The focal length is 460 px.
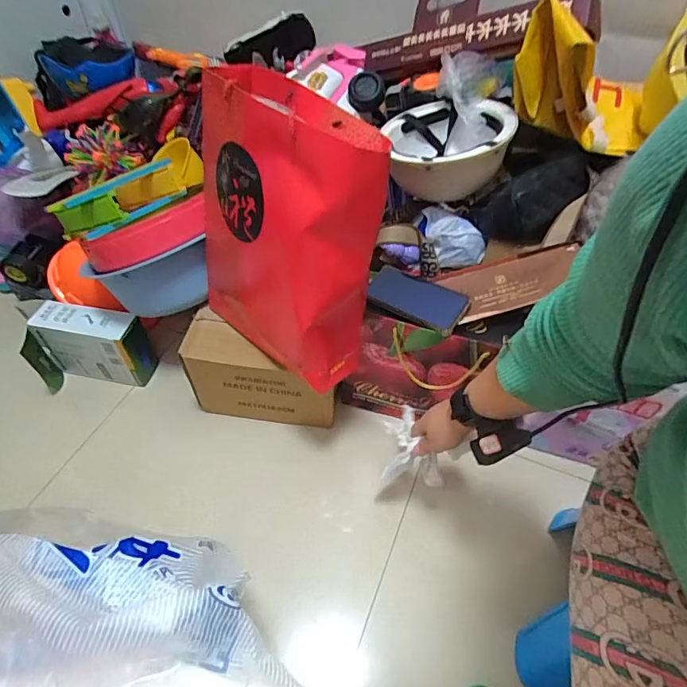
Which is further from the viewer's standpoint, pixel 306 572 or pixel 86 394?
pixel 86 394

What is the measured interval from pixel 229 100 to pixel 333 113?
122 millimetres

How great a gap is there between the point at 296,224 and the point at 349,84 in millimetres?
434

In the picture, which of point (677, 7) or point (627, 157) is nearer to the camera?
point (627, 157)

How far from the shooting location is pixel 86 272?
815 mm

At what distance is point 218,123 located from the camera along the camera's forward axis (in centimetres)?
56.8

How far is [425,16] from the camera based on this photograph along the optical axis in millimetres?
889

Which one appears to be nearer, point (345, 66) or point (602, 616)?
point (602, 616)

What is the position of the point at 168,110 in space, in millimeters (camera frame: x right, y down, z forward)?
(-395, -524, 1033)

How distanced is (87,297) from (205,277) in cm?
31.7

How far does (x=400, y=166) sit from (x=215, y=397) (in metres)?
0.521

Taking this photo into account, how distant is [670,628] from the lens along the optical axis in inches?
12.08

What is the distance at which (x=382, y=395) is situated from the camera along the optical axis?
34.32 inches

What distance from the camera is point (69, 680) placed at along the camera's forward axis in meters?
0.381

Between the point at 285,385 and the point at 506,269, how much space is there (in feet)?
1.372

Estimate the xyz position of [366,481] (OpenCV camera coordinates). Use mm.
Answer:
(45, 272, 905)

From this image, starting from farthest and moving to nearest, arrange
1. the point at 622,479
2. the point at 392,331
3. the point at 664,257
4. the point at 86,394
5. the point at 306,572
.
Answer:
the point at 86,394
the point at 306,572
the point at 392,331
the point at 622,479
the point at 664,257

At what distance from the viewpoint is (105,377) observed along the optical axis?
93.1 centimetres

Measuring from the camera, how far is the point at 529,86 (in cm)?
73.2

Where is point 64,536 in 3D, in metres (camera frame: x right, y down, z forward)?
(-0.327, 0.226, 0.538)

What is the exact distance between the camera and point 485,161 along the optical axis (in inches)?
28.42

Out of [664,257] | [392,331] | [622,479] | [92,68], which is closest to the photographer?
[664,257]

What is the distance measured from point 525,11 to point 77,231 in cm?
89.6
